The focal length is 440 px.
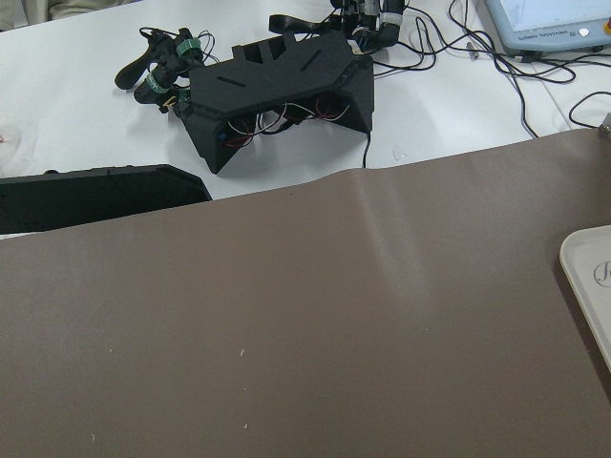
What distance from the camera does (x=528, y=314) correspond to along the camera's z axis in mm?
441

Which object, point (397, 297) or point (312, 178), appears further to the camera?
point (312, 178)

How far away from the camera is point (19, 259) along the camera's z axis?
0.56 m

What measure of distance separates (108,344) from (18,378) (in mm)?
102

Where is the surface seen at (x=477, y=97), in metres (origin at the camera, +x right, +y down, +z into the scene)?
(0.286, -0.223, 0.738)

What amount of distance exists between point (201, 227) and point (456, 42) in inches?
23.27

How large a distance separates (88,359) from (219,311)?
5.87 inches

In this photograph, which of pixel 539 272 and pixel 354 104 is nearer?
pixel 539 272

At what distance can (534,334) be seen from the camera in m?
0.43

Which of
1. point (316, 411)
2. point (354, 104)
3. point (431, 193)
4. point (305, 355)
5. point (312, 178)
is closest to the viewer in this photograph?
point (316, 411)

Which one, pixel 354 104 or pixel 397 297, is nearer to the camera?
pixel 397 297

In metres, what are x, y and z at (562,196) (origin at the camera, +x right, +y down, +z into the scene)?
(0.291, -0.040, 0.502)

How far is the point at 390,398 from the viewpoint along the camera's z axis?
0.42 metres

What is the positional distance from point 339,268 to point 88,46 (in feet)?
2.68

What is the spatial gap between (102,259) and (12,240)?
138 millimetres

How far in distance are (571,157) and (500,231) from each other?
136 mm

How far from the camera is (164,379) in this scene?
45.7cm

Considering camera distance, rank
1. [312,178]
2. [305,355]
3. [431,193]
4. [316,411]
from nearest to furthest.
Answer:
[316,411] < [305,355] < [431,193] < [312,178]

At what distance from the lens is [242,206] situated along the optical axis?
554 millimetres

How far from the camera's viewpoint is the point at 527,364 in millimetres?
417

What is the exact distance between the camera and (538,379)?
1.343 feet

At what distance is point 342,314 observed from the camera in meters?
0.47

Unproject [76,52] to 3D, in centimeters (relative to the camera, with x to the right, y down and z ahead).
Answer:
(-49.3, -38.7, 95.2)
